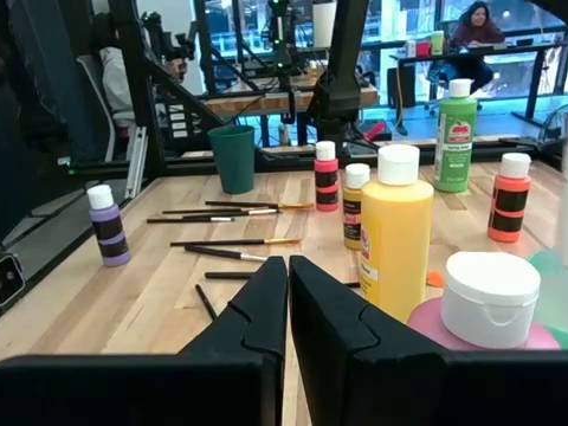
As far as I can tell, the spot at pixel (303, 160) is 75.8 cm from the camera.
In camera coordinates, the spot at pixel (417, 282) has a depth of 29.4 cm.
The z-distance from the camera to the spot at pixel (42, 328) is 36.6 cm.
The depth of the spot at pixel (47, 19) is 257.8 cm.
Seen from the camera, the spot at pixel (550, 207) lies at a depth of 54.1 cm.
For the spot at pixel (57, 53) versus the spot at pixel (269, 109), the deeper object is the spot at pixel (57, 53).
